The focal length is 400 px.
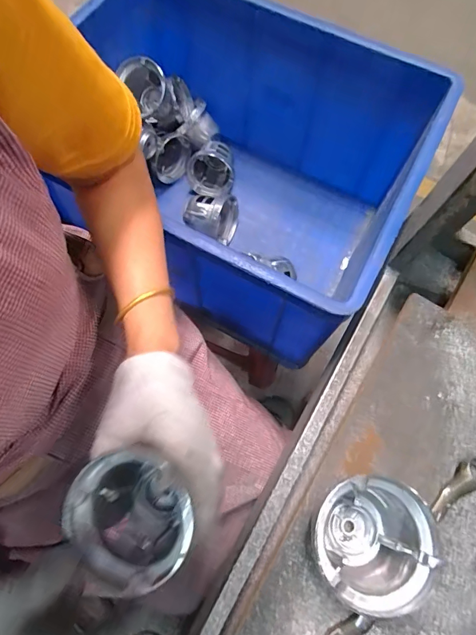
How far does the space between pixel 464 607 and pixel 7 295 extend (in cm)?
44.1

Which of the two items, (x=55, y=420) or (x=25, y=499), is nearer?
(x=55, y=420)

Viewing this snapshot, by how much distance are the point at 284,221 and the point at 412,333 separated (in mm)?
435

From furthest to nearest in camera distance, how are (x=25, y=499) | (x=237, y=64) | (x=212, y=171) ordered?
(x=212, y=171) → (x=237, y=64) → (x=25, y=499)

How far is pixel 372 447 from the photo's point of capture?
0.392 meters

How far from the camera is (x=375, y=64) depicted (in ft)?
1.870

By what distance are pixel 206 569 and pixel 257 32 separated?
799 millimetres

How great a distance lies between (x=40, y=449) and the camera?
0.371 m

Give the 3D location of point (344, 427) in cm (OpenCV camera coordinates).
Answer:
(10.6, 11.0, 40.0)

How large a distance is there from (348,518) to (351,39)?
60.0 cm

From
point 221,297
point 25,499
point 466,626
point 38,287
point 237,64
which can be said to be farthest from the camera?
point 237,64

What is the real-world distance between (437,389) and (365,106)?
474mm

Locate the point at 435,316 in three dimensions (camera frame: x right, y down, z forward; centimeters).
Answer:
(21.5, -0.1, 43.8)

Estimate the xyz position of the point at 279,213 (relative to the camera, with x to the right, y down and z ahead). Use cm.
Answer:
(8.3, -20.7, 80.0)

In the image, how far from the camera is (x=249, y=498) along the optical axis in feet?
1.812

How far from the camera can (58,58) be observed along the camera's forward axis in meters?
0.237

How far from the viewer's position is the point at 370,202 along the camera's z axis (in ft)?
2.664

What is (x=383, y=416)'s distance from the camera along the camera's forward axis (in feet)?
1.322

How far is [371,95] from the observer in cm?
62.0

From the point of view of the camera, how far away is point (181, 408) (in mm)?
313

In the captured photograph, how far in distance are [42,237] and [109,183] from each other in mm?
128

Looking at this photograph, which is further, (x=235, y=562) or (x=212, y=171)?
(x=212, y=171)

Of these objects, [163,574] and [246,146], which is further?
[246,146]
